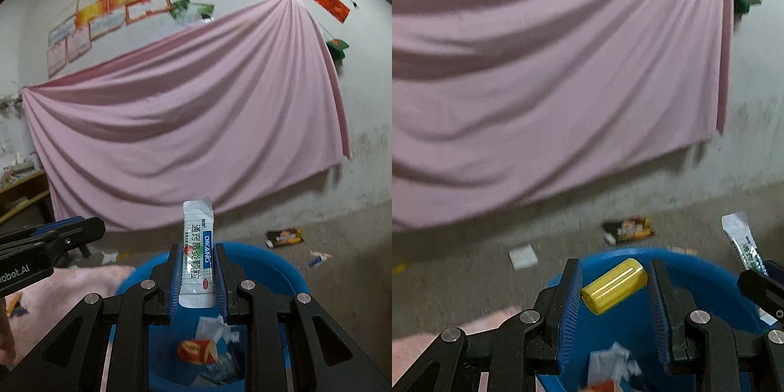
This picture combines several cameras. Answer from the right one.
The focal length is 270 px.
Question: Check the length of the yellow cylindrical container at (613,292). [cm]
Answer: 3.2 centimeters

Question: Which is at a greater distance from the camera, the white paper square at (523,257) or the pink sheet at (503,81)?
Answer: The white paper square

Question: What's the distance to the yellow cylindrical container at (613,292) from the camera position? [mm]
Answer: 116 millimeters

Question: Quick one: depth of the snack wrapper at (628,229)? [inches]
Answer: 45.4 inches

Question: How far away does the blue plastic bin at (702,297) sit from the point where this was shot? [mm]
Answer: 334 millimeters

